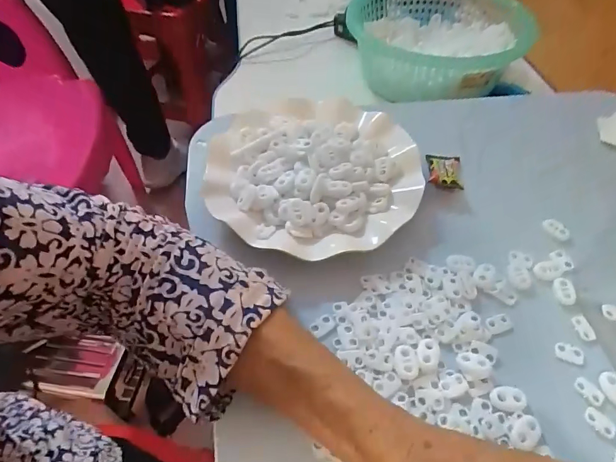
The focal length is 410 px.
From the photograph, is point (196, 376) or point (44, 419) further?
point (44, 419)

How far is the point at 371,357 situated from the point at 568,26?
0.694 meters

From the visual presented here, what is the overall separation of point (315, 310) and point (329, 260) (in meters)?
0.038

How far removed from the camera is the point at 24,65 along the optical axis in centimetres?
104.3

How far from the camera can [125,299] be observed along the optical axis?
10.25 inches

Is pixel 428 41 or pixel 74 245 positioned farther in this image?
pixel 428 41

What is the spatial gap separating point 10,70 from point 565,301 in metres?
1.306

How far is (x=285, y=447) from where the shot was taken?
0.816 feet

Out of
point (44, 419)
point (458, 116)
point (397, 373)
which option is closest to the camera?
point (397, 373)

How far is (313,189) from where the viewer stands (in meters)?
0.336

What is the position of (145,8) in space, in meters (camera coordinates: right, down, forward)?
(-0.506, -0.692, 1.287)

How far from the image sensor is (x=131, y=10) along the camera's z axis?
142.6 centimetres

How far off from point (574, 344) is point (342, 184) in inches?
8.03

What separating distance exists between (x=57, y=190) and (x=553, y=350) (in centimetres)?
34.3

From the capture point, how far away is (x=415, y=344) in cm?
28.1

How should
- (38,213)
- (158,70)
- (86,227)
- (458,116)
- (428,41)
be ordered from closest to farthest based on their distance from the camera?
(38,213), (86,227), (458,116), (428,41), (158,70)

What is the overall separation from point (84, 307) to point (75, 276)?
3.4 centimetres

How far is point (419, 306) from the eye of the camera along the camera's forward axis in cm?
30.0

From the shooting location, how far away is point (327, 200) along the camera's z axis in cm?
33.6

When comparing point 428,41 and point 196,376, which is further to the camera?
point 428,41

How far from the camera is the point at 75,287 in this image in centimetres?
24.0

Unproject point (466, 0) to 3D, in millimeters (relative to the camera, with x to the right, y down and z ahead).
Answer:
(237, -345, 621)

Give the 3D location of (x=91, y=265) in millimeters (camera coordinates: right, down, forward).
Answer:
(-127, 20, 242)
